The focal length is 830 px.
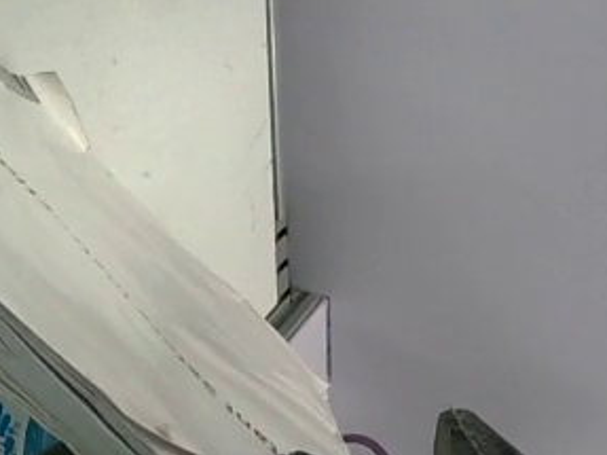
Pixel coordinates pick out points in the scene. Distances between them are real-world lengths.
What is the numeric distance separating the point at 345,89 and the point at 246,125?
110 millimetres

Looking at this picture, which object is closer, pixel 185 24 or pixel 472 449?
pixel 472 449

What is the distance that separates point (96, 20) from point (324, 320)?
40.0 cm

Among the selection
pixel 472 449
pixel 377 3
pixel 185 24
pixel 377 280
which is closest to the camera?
pixel 472 449

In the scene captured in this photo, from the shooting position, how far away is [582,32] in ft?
1.790

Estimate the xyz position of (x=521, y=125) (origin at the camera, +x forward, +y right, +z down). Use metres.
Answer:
(0.588, 0.152, -0.070)

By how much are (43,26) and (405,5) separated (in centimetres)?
29.0

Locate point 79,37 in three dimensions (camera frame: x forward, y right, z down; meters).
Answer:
(0.386, -0.100, -0.084)

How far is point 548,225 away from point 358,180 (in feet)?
0.489

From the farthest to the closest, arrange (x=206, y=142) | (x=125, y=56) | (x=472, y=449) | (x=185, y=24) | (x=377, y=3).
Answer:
(x=377, y=3) > (x=206, y=142) > (x=185, y=24) > (x=125, y=56) > (x=472, y=449)

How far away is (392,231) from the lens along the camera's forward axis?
2.195ft

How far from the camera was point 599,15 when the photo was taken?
53.7 cm

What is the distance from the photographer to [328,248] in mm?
699

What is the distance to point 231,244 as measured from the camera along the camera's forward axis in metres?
0.560

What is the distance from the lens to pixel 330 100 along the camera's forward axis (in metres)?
0.636

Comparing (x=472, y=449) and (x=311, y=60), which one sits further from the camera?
(x=311, y=60)

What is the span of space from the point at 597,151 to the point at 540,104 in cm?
5.1

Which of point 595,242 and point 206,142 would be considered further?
point 595,242

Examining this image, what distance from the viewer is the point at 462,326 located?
0.681 meters

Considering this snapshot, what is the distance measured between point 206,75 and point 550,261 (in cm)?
29.6

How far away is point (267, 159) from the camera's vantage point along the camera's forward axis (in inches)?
23.12

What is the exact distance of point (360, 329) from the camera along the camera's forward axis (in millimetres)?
727

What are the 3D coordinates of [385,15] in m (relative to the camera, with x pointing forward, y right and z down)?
(0.592, 0.057, -0.144)
